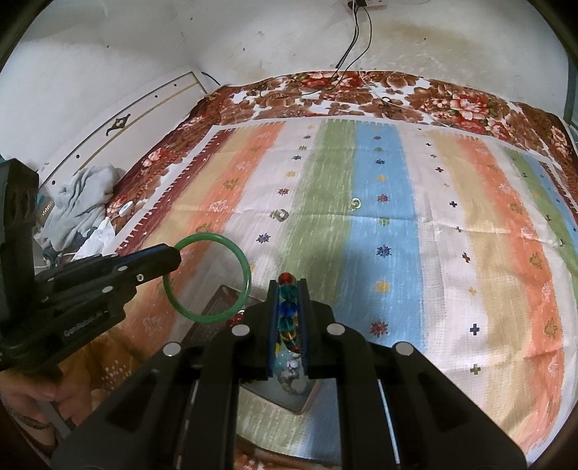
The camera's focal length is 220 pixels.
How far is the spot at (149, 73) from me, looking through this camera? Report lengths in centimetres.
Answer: Roughly 73.3 cm
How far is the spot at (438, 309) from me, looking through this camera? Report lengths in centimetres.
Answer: Roughly 23.0 cm
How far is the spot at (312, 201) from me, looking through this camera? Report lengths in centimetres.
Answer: Roughly 40.6 cm
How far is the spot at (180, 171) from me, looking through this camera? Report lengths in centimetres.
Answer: Roughly 60.4 cm
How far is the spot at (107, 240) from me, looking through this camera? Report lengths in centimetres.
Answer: Roughly 42.6 cm
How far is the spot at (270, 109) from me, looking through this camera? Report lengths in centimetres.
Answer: Roughly 76.3 cm
